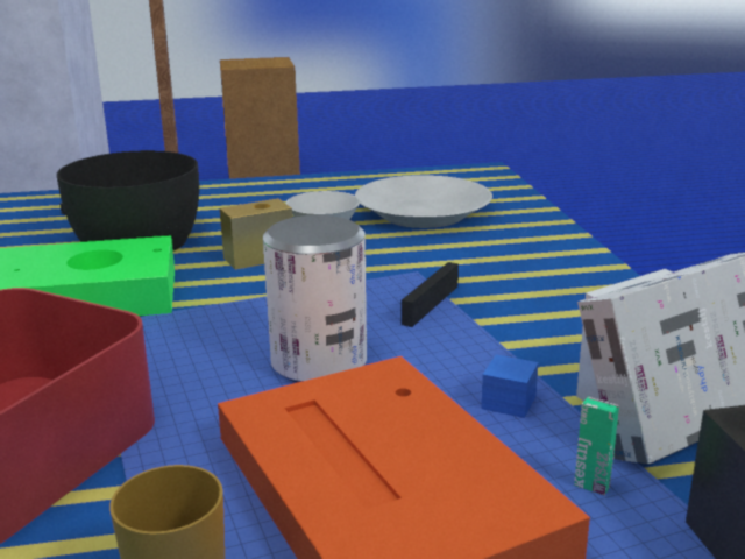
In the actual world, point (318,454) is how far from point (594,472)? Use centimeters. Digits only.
16.4
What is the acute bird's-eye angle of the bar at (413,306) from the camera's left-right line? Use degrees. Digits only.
61
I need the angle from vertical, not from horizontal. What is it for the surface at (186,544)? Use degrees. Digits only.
2
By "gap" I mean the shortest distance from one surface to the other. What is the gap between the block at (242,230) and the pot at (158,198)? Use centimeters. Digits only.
4.0
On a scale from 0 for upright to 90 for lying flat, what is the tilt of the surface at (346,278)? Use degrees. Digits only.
0
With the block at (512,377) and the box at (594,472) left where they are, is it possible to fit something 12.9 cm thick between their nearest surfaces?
No
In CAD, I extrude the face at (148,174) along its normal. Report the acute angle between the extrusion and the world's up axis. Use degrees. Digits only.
85
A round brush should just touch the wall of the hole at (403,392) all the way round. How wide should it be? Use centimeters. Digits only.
1.1
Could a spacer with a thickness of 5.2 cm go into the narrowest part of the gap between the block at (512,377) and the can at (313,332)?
Yes
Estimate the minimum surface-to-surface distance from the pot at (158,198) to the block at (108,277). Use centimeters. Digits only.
2.1
